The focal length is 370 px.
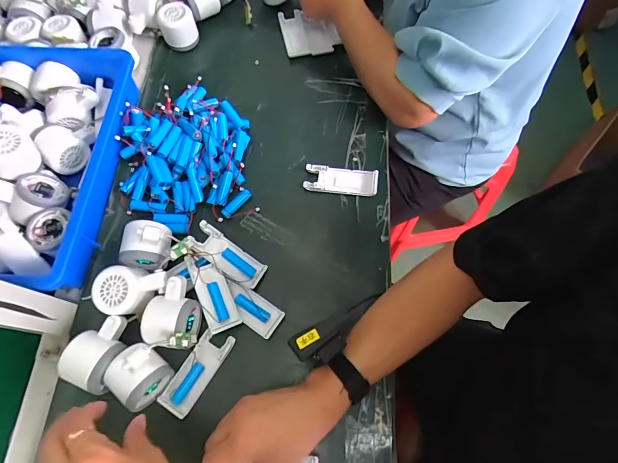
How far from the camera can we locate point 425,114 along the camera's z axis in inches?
20.93

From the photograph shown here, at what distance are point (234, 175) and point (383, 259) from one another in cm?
24.7

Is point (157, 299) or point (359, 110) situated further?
point (359, 110)

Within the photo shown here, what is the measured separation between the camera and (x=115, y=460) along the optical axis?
289 millimetres

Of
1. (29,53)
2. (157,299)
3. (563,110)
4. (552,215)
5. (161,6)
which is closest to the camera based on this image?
(552,215)

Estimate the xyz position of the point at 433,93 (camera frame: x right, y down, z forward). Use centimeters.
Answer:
(16.5, -18.3, 49.3)

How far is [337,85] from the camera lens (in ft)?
2.047

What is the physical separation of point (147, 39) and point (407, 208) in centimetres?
59.3

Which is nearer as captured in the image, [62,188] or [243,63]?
[62,188]

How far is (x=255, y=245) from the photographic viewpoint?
513mm

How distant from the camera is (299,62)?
643mm

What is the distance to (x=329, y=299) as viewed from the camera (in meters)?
0.487

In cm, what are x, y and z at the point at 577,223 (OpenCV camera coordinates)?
(23.4, -0.7, 32.4)

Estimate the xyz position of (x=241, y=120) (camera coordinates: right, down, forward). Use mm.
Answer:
(-105, -172, 576)

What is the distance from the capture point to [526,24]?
0.428 m

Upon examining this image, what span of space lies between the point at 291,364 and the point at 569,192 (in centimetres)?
34.9

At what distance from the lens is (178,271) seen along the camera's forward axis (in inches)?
19.03

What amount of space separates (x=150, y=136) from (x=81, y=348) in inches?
11.84

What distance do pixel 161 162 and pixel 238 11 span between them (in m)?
0.353

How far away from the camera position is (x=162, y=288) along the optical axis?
0.452 m

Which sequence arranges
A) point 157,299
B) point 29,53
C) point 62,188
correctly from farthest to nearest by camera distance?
point 29,53 → point 62,188 → point 157,299

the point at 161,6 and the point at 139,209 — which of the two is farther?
the point at 161,6

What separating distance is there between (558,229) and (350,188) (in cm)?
27.4
